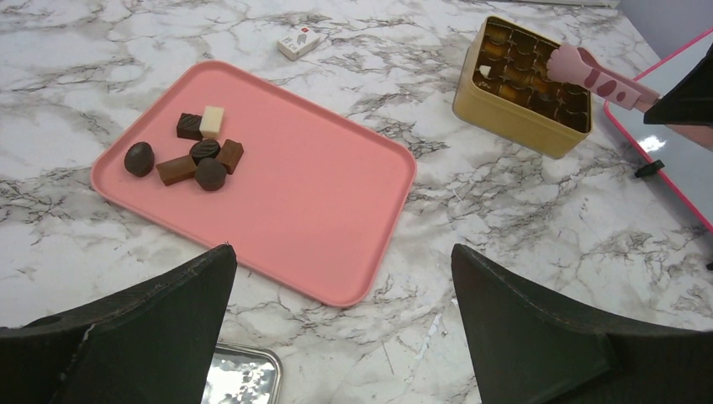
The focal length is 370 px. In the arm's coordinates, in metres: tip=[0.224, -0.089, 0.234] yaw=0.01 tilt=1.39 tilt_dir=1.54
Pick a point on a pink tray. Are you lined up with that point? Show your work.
Pink tray: pixel (305, 206)
Spot straight below the gripper: (303, 343)
Gap right in the picture ≈ -0.008 m
Gap up in the picture ≈ 0.143 m
Picture right, in the arm's axes = (cos(yaw), sin(yaw)) = (cos(0.01), sin(0.01)) = (1.000, 0.010)
Picture up, in the arm's axes = (-sin(yaw), cos(yaw)) = (-0.010, 1.000)
Move = gap right × picture right + gap up × picture up = -0.008 × (1.000, 0.010) + 0.143 × (-0.010, 1.000) = (-0.009, 0.143) m
New position = tip + move = (0.224, -0.089) + (-0.009, 0.143) = (0.215, 0.054) m
Distance to move = √((-0.009)² + 0.143²) = 0.143 m
Lined up (within 0.02 m)? 0.143 ≥ 0.02, so no
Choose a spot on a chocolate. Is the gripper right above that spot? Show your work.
Chocolate: pixel (139, 153)
Spot straight below the gripper: (303, 343)
Gap right in the picture ≈ -0.178 m
Gap up in the picture ≈ 0.172 m
Picture right, in the arm's axes = (cos(yaw), sin(yaw)) = (cos(0.01), sin(0.01)) = (1.000, 0.010)
Picture up, in the arm's axes = (-sin(yaw), cos(yaw)) = (-0.010, 1.000)
Move = gap right × picture right + gap up × picture up = -0.178 × (1.000, 0.010) + 0.172 × (-0.010, 1.000) = (-0.180, 0.170) m
New position = tip + move = (0.224, -0.089) + (-0.180, 0.170) = (0.044, 0.081) m
Distance to move = √((-0.180)² + 0.170²) = 0.248 m
Lined up (within 0.02 m)? 0.248 ≥ 0.02, so no
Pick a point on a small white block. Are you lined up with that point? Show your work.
Small white block: pixel (300, 41)
Spot straight below the gripper: (303, 343)
Gap right in the picture ≈ -0.033 m
Gap up in the picture ≈ 0.392 m
Picture right, in the arm's axes = (cos(yaw), sin(yaw)) = (cos(0.01), sin(0.01)) = (1.000, 0.010)
Picture up, in the arm's axes = (-sin(yaw), cos(yaw)) = (-0.010, 1.000)
Move = gap right × picture right + gap up × picture up = -0.033 × (1.000, 0.010) + 0.392 × (-0.010, 1.000) = (-0.037, 0.392) m
New position = tip + move = (0.224, -0.089) + (-0.037, 0.392) = (0.187, 0.303) m
Distance to move = √((-0.037)² + 0.392²) = 0.394 m
Lined up (within 0.02 m)? 0.394 ≥ 0.02, so no
